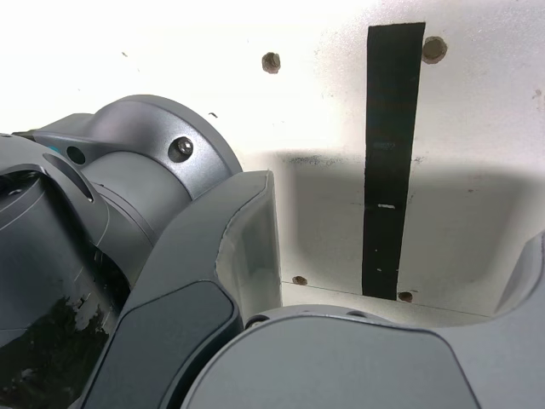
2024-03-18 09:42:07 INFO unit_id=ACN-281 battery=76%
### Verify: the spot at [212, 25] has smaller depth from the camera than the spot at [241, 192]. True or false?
False

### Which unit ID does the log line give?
ACN-281

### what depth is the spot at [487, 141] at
13.4 centimeters

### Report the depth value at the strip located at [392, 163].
15.2 centimeters

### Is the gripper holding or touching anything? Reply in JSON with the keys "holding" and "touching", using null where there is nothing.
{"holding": null, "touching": null}

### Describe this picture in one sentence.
Grey robot gripper parts are seen close up over a pale, scuffed surface that has a dark strip and a few small round holes or marks on it.

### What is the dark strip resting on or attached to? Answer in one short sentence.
The dark strip is on the pale, scuffed surface.

